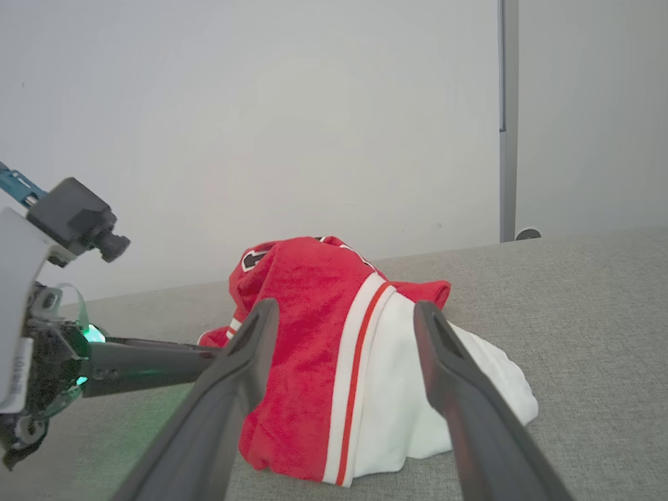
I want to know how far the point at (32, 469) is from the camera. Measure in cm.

Estimated at 24.0 cm.

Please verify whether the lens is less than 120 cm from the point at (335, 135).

Yes

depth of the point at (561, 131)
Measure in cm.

Close to 53.5 cm.

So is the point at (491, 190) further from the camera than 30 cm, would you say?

Yes

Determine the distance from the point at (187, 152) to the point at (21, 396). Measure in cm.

Best guess: 50.2 cm.

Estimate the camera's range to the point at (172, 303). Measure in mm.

I'd say 434 mm.

